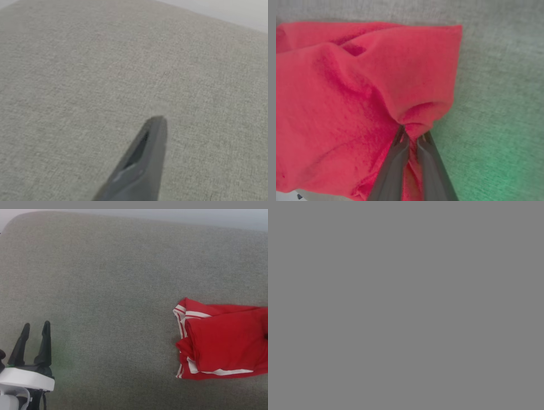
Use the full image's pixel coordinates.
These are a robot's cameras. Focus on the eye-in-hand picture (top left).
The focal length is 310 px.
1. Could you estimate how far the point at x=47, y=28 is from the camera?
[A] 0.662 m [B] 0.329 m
B
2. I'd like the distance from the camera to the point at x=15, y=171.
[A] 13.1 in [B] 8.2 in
B
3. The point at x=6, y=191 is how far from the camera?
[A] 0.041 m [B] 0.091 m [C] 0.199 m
C
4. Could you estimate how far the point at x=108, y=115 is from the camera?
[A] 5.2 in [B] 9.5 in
B
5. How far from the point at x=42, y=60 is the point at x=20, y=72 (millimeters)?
21 mm.
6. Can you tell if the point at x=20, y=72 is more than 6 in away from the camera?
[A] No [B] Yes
B
